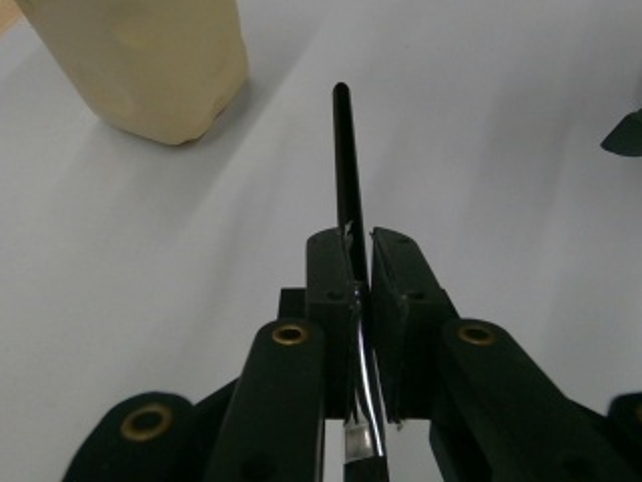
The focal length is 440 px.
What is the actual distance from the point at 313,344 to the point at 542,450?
35mm

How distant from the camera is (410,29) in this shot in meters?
0.297

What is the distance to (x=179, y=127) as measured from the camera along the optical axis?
0.789ft

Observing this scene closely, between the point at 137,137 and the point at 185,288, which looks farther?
the point at 137,137

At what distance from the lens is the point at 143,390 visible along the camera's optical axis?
19.4 centimetres

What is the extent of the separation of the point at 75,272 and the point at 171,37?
0.419 ft

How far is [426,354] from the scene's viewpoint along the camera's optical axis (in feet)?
0.259

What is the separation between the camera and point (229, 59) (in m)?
0.247

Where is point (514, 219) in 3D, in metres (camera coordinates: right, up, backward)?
(0.099, 0.011, -0.225)

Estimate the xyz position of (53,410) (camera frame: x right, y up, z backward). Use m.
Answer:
(-0.121, -0.076, -0.192)

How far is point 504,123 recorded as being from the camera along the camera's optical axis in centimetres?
25.4

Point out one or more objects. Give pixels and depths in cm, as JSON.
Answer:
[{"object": "cream square cup", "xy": [143, 61], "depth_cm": 19.8}, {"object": "pen", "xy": [346, 151], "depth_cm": 13.3}]

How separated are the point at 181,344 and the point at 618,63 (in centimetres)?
30.4

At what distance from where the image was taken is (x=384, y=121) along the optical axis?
260 mm

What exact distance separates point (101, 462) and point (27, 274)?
0.216 m

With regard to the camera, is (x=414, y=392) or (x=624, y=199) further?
(x=624, y=199)

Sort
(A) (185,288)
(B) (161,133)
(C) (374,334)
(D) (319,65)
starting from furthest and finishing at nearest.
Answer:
(D) (319,65) → (B) (161,133) → (A) (185,288) → (C) (374,334)

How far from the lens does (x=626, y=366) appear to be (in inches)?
7.44
